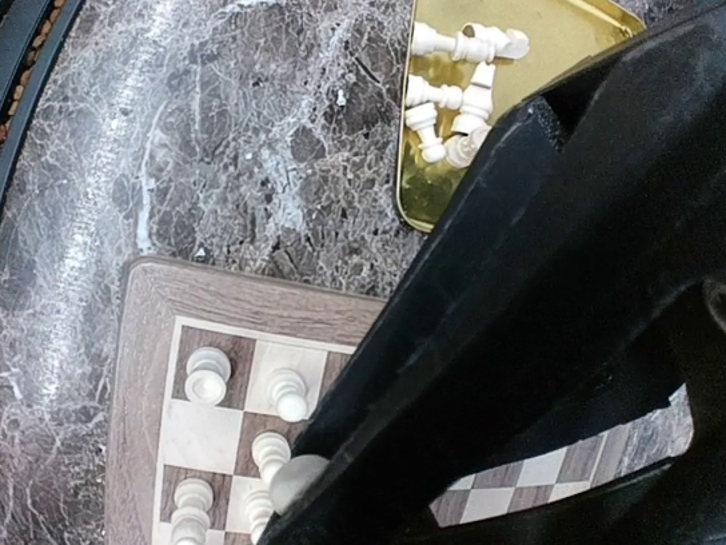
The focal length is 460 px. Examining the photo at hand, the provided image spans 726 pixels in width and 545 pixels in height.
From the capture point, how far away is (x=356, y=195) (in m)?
0.209

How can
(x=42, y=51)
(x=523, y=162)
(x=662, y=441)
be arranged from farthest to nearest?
(x=662, y=441), (x=42, y=51), (x=523, y=162)

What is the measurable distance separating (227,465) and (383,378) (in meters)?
0.132

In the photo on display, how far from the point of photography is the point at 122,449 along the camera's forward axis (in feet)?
0.532

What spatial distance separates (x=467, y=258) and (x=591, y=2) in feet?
0.892

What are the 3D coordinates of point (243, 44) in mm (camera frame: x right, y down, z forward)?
(-55, -105, 189)

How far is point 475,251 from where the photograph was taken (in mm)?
73

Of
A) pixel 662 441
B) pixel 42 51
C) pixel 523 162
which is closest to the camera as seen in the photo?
pixel 523 162

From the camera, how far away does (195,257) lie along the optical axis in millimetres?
190

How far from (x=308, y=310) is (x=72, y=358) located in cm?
11.2

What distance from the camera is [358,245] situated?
0.211 meters

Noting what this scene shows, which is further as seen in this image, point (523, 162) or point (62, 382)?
point (62, 382)

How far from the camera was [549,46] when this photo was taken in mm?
235

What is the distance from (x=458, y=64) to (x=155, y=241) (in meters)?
0.165

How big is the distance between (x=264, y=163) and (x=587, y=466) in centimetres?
24.6

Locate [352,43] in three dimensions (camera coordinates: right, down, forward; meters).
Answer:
(-0.004, -0.111, 0.204)

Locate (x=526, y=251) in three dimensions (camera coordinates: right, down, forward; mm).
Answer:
(14, -2, 39)

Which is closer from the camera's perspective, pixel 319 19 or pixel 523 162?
pixel 523 162

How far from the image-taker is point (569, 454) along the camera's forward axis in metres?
0.230

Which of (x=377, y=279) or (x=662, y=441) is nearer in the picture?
(x=377, y=279)

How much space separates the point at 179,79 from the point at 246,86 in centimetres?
3.1

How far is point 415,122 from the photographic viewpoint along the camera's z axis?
0.657 ft

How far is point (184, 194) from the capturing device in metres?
0.187
